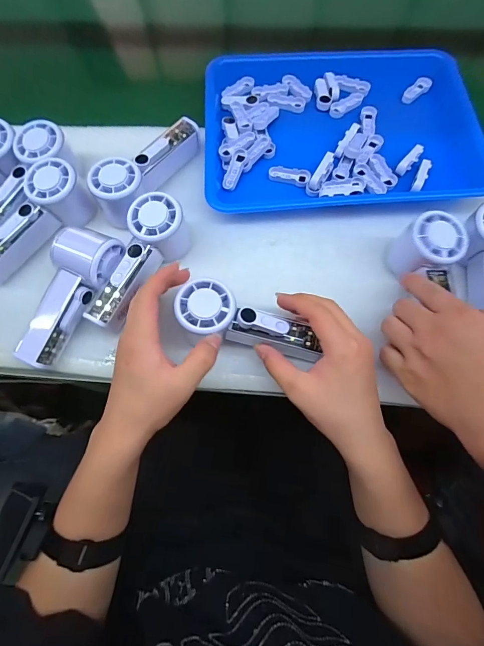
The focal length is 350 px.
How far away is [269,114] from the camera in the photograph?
1.511 feet

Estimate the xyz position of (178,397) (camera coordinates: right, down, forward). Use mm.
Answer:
(-55, 65, 301)

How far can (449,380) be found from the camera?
0.27 m

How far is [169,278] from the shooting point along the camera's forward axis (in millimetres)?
329

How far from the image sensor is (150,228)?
0.36 m

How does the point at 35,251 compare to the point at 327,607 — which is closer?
the point at 327,607

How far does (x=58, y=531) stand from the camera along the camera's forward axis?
30.8cm

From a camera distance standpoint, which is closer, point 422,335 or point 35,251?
point 422,335

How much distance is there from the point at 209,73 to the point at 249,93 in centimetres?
5.9

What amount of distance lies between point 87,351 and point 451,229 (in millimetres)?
398

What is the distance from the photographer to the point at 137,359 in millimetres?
301

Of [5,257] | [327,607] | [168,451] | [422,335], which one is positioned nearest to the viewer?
[422,335]

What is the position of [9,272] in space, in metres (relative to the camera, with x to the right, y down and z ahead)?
(-0.268, -0.059, 0.403)

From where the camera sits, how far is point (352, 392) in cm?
29.2

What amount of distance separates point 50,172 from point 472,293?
47.7 cm

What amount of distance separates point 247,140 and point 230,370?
0.947 ft

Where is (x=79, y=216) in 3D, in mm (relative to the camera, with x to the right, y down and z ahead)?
(-194, -127, 416)

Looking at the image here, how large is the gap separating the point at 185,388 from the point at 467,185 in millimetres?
394

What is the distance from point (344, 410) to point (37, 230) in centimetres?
38.1

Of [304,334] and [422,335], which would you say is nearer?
[422,335]

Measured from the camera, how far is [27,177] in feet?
1.27

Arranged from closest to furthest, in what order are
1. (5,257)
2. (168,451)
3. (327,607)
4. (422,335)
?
(422,335), (327,607), (5,257), (168,451)

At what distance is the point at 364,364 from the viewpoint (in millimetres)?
297
